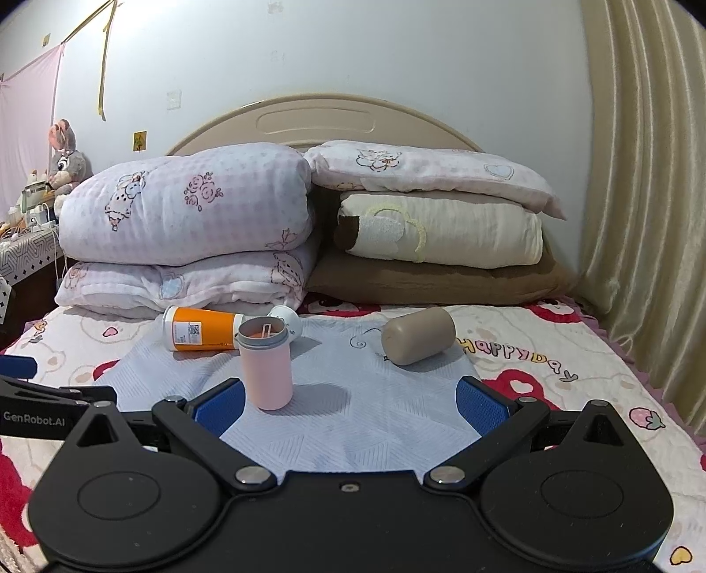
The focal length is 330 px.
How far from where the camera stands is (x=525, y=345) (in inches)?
24.27

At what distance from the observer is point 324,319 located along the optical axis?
0.64 m

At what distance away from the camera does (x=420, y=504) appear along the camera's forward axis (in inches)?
1.95

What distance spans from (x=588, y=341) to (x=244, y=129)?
4.040ft

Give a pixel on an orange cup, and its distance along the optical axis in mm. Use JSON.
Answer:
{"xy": [201, 334], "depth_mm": 507}

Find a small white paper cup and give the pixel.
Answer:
(289, 321)

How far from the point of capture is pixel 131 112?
3.356 feet

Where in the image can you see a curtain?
(640, 199)

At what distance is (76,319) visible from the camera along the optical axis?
616mm

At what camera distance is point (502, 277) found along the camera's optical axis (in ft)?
2.42

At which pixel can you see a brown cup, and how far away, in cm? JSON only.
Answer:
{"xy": [418, 335], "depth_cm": 49.7}

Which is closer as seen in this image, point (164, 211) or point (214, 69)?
point (164, 211)

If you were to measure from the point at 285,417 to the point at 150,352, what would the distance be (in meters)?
0.32

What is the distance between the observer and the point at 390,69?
0.95 m

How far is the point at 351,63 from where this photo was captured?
945mm

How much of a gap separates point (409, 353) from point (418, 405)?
89 mm

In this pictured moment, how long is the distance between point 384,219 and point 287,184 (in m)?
0.22

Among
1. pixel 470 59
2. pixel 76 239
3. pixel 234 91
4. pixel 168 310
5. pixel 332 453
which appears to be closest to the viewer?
pixel 332 453

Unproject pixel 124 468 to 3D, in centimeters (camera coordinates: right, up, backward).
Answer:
(-4.7, -3.4, -5.0)

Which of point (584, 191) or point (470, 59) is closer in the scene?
point (470, 59)

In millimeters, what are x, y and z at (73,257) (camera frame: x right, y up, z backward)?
(-693, 121, -594)
